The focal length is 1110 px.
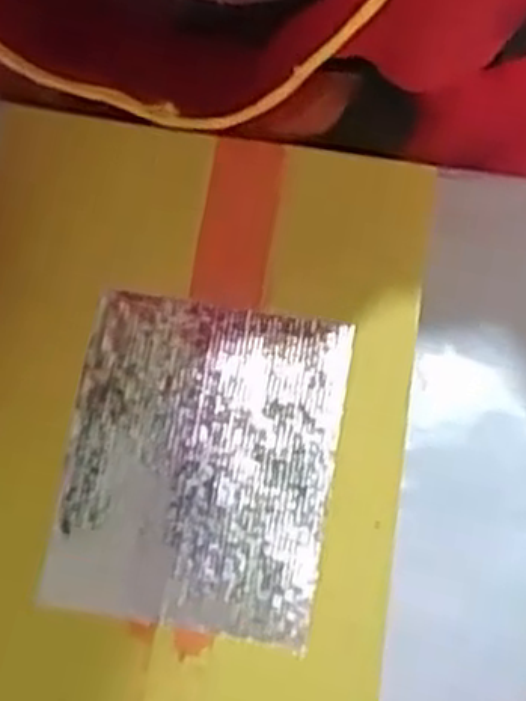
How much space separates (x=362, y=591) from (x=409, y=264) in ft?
0.358

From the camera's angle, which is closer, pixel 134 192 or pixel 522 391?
pixel 134 192

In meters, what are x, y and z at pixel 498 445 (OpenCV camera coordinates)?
(0.093, 0.036, 0.445)

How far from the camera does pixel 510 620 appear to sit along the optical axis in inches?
16.77

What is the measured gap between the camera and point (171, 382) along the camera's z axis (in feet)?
1.267

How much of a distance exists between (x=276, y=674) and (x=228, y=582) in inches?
1.24

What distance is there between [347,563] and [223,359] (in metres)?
0.078

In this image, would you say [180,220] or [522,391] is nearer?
[180,220]

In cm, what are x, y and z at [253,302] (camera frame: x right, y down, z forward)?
(-0.3, -1.7, 38.9)

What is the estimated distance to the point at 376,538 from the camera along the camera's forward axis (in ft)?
1.237

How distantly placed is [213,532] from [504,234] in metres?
0.177

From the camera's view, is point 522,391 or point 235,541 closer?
point 235,541

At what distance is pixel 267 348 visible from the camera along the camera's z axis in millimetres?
387

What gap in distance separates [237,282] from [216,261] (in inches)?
0.42

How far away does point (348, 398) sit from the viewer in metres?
0.383

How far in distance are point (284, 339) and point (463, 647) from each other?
0.447ft

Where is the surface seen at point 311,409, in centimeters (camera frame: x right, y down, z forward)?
(1.6, 1.9, 38.3)

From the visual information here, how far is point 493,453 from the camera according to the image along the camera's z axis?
445mm

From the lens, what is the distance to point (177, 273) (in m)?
0.390

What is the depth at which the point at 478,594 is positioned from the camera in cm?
43.2

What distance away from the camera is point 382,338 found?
384mm
